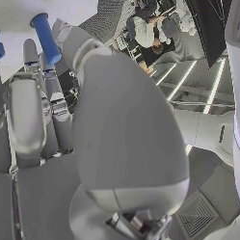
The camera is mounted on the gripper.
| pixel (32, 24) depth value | 4 inches |
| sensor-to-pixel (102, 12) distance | 8 inches |
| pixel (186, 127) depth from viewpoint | 16 inches |
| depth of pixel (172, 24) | 76 inches |
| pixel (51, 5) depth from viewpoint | 4 inches |
